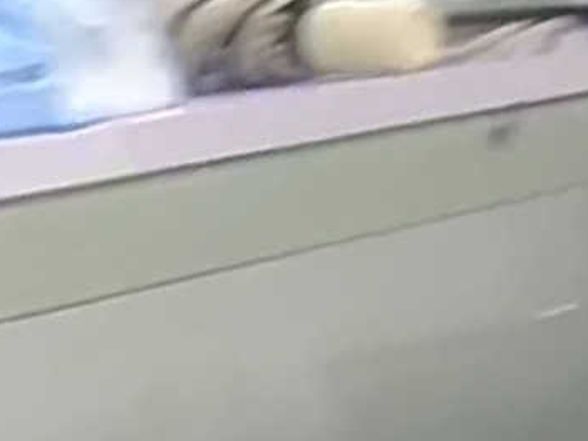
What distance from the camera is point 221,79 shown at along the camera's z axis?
0.650 metres

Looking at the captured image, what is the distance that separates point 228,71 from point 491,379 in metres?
0.691

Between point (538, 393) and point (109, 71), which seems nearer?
point (109, 71)

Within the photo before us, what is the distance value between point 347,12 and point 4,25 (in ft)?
0.522

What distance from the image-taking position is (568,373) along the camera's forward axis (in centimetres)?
117.9

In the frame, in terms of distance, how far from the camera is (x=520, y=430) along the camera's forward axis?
124.9 centimetres

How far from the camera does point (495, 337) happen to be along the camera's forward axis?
1.236 m

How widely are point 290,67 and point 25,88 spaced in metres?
0.181

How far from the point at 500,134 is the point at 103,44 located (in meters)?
0.176

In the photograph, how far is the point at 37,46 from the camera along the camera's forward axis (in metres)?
0.469

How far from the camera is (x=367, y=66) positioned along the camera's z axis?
576mm

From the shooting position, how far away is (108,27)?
0.492 m

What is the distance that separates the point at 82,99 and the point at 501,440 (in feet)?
2.873

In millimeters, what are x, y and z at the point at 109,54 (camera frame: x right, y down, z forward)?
(-71, -64, 493)

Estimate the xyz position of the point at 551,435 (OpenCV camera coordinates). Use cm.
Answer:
(24.3, 20.2, 121.6)

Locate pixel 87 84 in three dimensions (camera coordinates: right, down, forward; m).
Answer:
(-0.077, -0.051, 0.483)

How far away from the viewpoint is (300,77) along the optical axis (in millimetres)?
618

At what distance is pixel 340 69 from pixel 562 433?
71.2cm

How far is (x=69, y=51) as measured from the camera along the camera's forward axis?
18.64 inches
